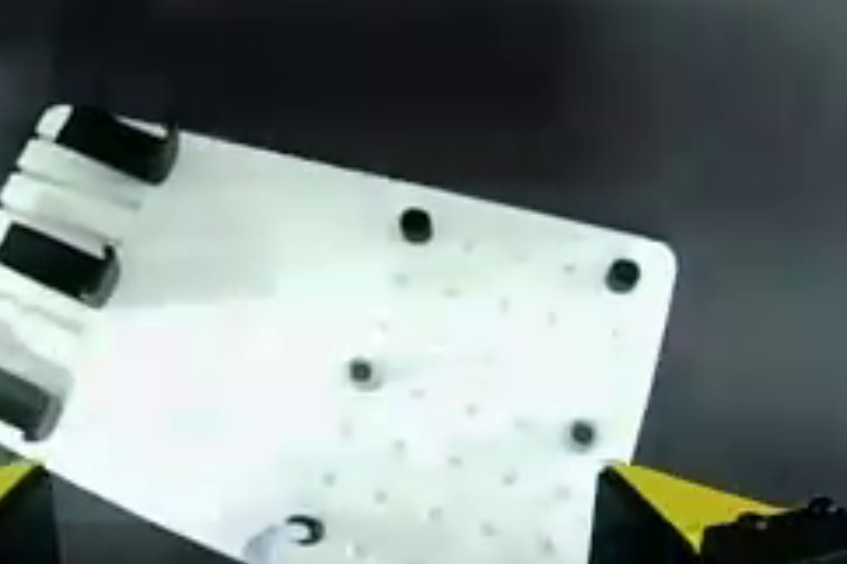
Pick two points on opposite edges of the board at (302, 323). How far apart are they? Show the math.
Real span ≈ 15.6 cm
Edges: (231, 554), (350, 172)
Span in pixels = √((350 - 231)² + (554 - 172)²) = 400 px
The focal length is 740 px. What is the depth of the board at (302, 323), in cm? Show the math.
Depth = focal length · real span / span in pixels = 740 · 15.6 / 400 = 28.9 cm
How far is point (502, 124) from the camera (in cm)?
30.7
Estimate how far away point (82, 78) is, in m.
0.37
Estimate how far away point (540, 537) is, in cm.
22.9
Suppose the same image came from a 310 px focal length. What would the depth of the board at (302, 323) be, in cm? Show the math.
Depth = focal length · real span / span in pixels = 310 · 15.6 / 400 = 12.1 cm
